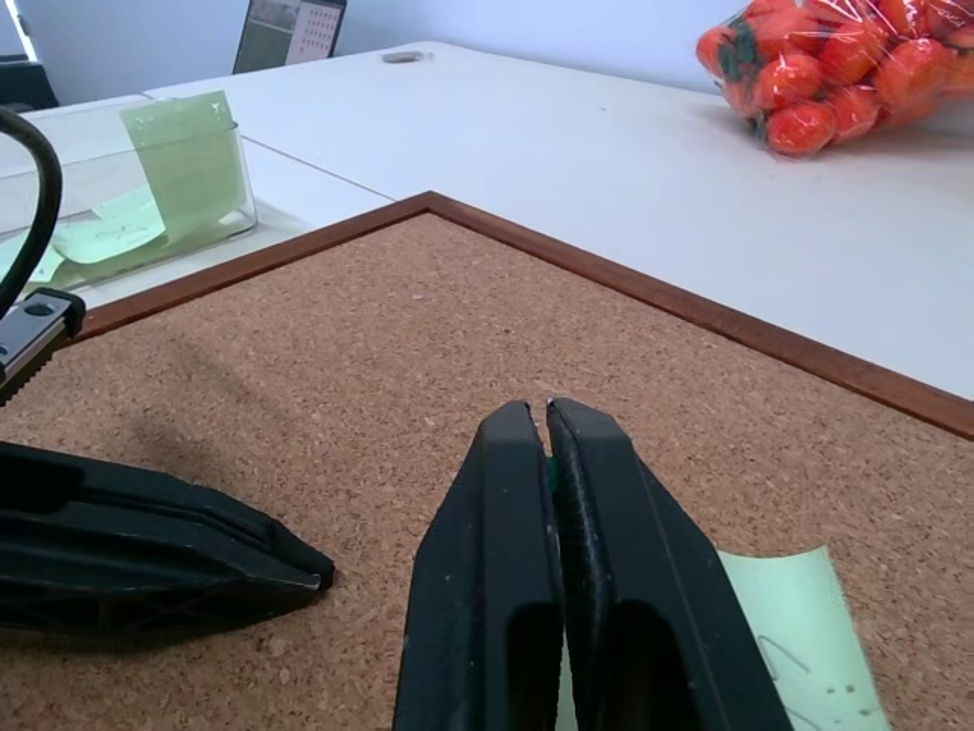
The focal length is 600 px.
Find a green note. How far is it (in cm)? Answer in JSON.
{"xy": [184, 137], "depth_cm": 29.1}
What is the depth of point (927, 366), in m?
0.219
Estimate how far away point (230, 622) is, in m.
0.131
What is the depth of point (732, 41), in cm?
44.8
